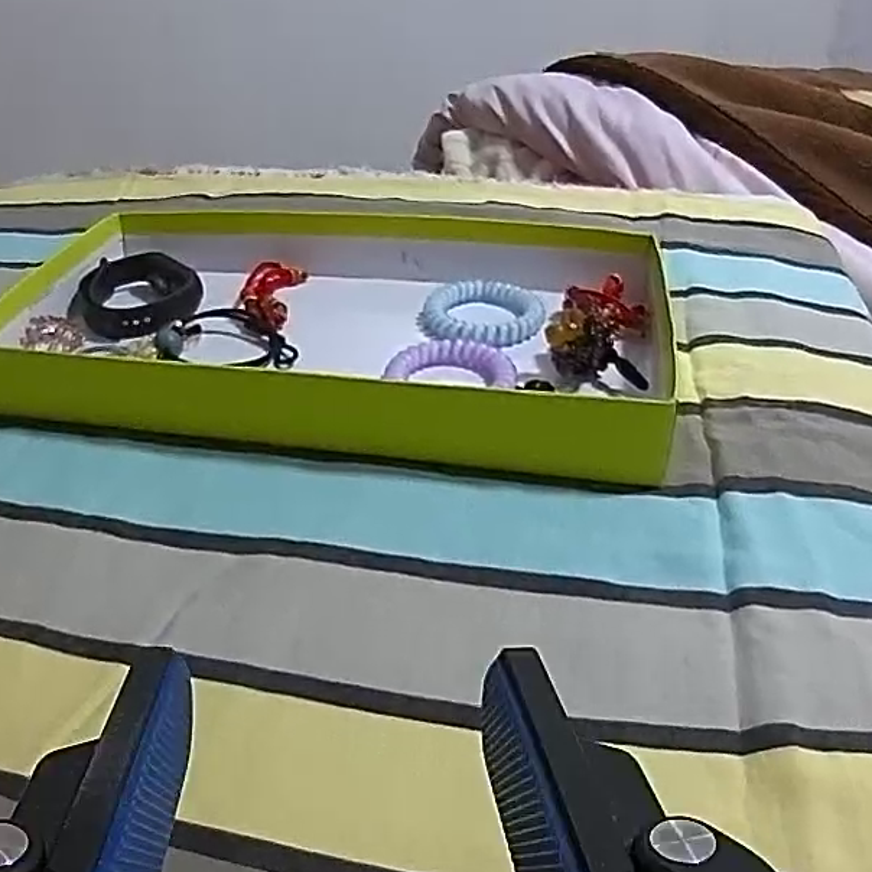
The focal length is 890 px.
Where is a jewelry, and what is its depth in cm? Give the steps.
Location: (477, 358)
Endpoints: (394, 357), (515, 366)
Size in pixels = sqrt((515 - 394)^2 + (366 - 357)^2) = 121 px
Real size: about 4.7 cm
Distance = focal length * real size / size in pixels = 890 * 4.7 / 121 = 34.6 cm
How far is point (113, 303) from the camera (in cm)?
43.0
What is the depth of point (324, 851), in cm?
18.9
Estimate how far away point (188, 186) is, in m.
0.567
